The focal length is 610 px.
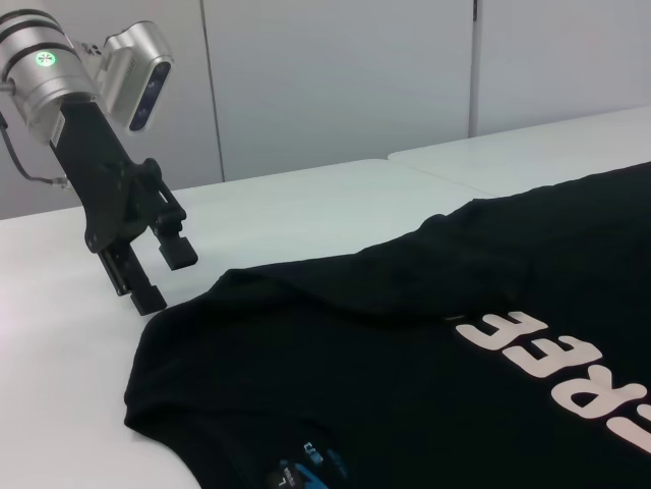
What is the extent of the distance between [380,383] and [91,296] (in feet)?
0.854

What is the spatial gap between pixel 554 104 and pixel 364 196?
0.506 metres

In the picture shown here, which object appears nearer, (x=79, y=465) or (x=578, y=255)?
(x=79, y=465)

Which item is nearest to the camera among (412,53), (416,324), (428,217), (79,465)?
(79,465)

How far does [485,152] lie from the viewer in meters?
0.884

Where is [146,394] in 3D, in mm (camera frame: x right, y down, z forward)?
(-102, 82, 343)

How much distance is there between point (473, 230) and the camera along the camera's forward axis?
1.860 feet

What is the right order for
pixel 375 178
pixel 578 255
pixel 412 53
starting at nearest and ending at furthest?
1. pixel 578 255
2. pixel 375 178
3. pixel 412 53

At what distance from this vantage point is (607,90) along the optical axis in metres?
1.065

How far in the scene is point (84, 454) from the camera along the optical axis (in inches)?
12.20

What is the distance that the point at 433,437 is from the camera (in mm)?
302

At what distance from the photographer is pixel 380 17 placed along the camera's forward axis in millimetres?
906

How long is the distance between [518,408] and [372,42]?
2.335 feet

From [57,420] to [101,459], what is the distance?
0.049 metres

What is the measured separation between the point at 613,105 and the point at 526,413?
0.919 m

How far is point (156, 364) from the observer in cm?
37.7

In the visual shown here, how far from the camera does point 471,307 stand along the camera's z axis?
428 millimetres

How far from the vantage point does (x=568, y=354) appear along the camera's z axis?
36.8 cm

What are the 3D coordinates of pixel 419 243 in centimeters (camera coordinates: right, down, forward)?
(7.7, -0.2, 53.8)

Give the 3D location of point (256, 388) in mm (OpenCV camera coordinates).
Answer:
(-42, 80, 349)

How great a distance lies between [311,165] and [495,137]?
0.960 ft

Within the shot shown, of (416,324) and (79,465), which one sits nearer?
(79,465)

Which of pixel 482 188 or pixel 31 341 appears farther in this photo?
pixel 482 188
